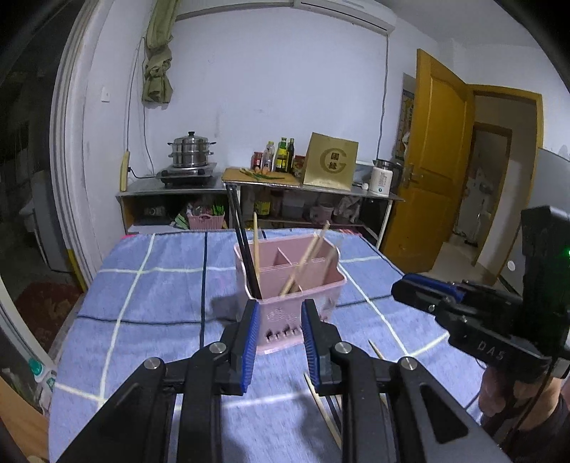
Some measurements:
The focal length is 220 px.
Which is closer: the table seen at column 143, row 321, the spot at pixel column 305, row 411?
spot at pixel column 305, row 411
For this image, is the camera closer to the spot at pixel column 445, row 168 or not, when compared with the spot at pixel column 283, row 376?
No
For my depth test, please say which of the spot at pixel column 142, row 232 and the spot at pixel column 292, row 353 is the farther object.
spot at pixel column 142, row 232
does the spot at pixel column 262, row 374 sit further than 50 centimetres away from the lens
No
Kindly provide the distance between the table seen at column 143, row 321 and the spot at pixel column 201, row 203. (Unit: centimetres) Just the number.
101.6
